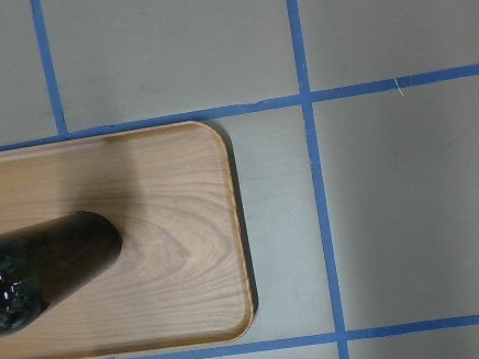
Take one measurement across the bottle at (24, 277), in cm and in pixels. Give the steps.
True size ≈ 6.9 cm
Opposite edges: (11, 231), (37, 318)
Size in the image = √((37 − 11)² + (318 − 231)²) = 91 px
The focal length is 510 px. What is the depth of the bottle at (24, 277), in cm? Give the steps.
Depth = focal length × true size / size in the image = 510 × 6.9 / 91 = 38.7 cm
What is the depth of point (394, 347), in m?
0.512
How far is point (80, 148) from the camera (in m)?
0.505
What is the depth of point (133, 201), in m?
0.508
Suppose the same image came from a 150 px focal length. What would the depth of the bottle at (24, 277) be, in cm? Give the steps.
Depth = focal length × true size / size in the image = 150 × 6.9 / 91 = 11.4 cm
